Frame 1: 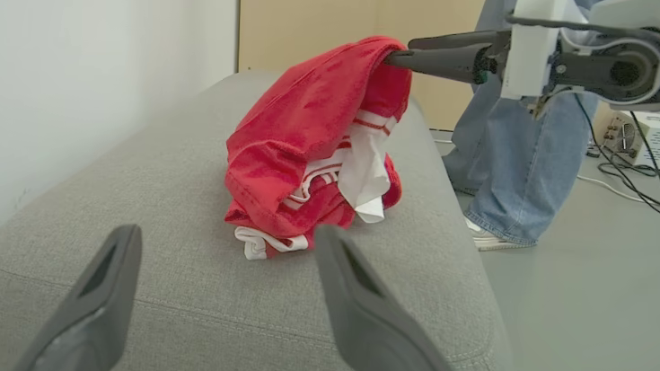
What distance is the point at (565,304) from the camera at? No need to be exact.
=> 43 in
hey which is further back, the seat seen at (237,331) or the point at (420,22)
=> The point at (420,22)
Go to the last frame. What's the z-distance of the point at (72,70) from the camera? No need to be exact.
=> 34 in
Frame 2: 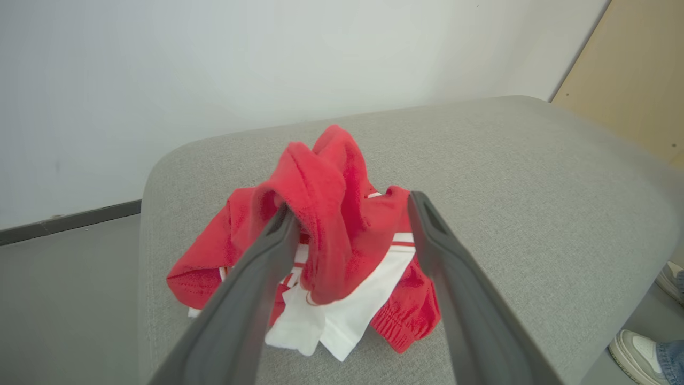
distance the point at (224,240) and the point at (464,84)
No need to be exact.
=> 41 in
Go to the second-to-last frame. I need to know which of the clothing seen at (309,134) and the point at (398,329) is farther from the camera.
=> The clothing seen at (309,134)
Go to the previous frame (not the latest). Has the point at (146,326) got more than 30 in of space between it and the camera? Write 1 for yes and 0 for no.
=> 0
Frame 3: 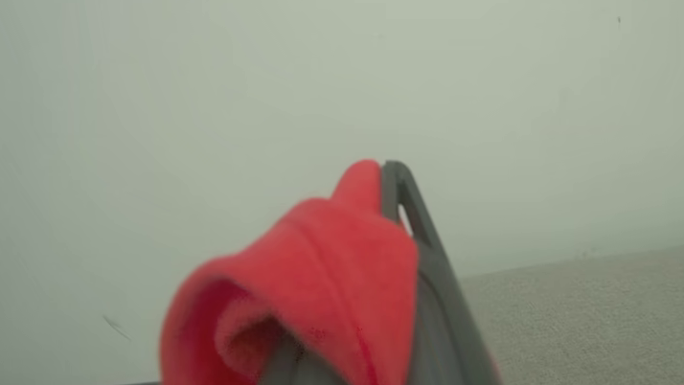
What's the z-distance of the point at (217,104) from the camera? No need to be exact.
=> 30 in
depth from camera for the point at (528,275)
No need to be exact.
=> 22 in
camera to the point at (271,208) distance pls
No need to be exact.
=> 32 in
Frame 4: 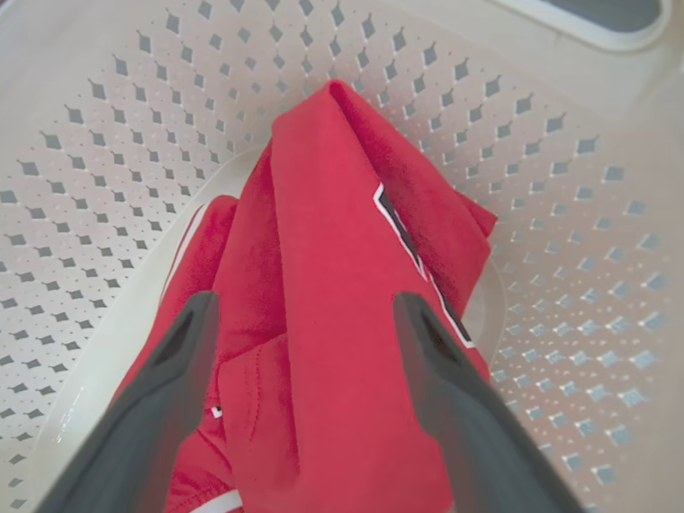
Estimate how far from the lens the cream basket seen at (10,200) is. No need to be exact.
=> 7 in
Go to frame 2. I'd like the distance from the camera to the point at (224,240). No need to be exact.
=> 8 in
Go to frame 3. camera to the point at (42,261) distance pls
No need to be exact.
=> 34 in
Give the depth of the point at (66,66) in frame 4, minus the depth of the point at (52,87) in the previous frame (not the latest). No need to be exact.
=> -24 in
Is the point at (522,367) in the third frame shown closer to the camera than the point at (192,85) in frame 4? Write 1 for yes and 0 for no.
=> 0
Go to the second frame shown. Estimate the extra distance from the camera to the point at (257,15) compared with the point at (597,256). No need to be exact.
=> 9 in
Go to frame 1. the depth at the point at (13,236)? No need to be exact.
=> 17 in
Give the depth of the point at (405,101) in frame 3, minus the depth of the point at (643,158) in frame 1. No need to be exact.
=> -51 in
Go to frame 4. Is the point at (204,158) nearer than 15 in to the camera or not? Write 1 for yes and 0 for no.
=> 1
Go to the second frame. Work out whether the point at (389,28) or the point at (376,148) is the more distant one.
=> The point at (389,28)
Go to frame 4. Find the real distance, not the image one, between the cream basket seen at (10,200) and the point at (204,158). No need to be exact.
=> 4 in
